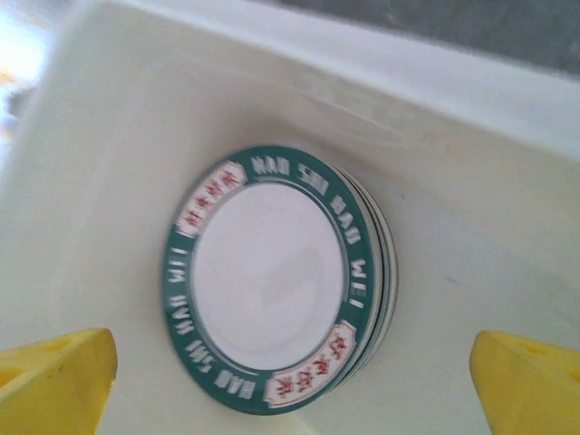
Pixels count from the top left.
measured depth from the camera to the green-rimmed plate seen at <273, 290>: 0.258 m
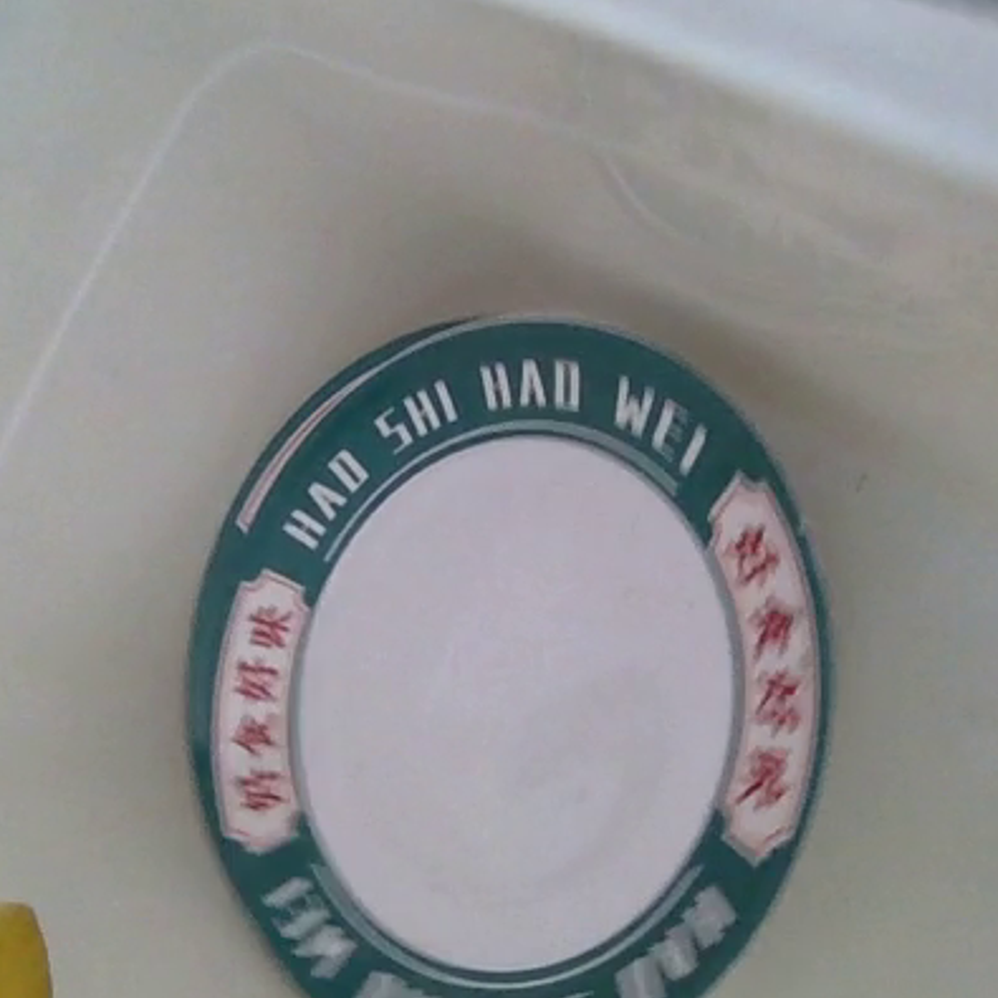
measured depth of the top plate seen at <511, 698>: 0.256 m
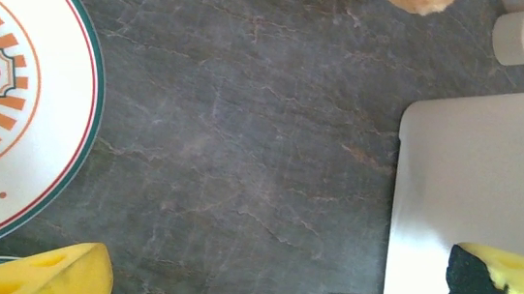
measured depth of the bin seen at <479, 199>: 0.306 m
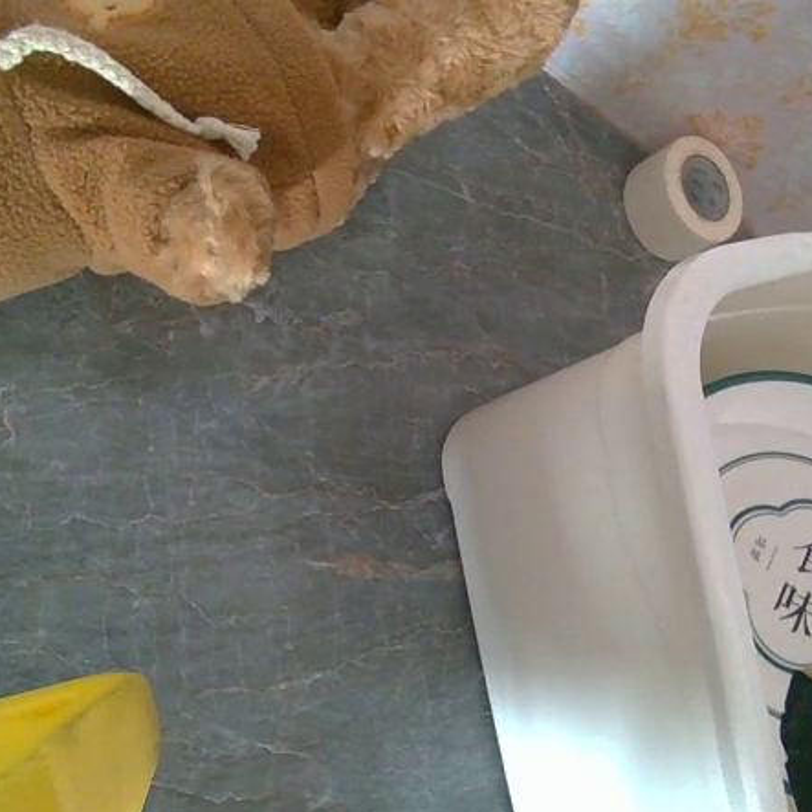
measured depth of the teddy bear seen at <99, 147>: 0.206 m
